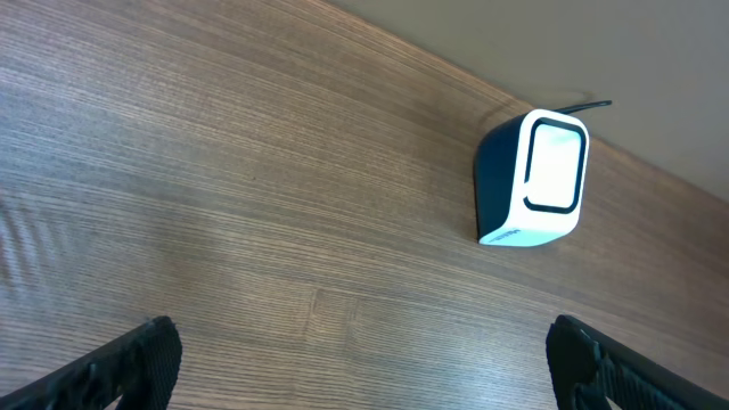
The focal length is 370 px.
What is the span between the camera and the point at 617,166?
1.685ft

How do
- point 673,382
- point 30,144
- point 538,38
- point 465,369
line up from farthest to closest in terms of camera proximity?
point 538,38
point 465,369
point 30,144
point 673,382

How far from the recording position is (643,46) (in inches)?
14.26

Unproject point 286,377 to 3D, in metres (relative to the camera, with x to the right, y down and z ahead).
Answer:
(-0.060, 0.130, 0.280)

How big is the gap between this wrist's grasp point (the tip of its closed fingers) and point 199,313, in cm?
21.5

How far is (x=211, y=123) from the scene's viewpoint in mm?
306

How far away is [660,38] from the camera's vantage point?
0.349 m

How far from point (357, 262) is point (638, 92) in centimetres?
38.1

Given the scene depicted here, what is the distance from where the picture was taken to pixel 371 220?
342mm

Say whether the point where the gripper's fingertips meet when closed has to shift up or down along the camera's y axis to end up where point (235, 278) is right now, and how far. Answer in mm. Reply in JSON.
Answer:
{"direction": "down", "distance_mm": 22}

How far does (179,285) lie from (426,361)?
215 mm

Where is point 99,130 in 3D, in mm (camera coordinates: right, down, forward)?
(-198, -57, 273)

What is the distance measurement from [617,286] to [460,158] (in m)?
0.262

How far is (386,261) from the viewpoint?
338 millimetres

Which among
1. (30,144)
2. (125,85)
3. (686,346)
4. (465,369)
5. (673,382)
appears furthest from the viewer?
(686,346)

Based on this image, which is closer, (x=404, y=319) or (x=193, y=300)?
(x=193, y=300)

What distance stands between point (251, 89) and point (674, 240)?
1.967 feet

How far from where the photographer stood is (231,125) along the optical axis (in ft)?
1.026

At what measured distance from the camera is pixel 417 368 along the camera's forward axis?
1.060 ft

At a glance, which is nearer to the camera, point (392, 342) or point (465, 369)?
point (392, 342)

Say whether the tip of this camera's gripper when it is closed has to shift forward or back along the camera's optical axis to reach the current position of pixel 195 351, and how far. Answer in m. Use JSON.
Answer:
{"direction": "forward", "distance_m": 0.166}

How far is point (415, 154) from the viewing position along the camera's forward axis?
0.379m

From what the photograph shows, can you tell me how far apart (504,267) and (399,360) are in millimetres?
153

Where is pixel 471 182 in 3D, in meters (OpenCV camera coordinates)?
(0.114, -0.025, 0.399)

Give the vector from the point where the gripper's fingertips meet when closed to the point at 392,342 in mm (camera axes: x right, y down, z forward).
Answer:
(24, 84, 225)

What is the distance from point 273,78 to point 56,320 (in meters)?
0.246

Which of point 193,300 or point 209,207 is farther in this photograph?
point 209,207
